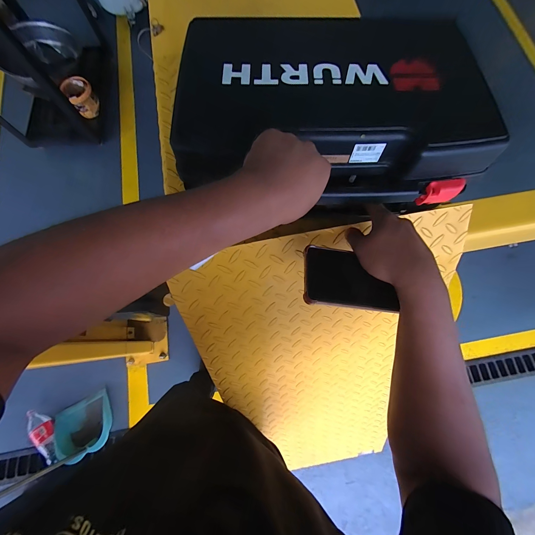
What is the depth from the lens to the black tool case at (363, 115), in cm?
36.4
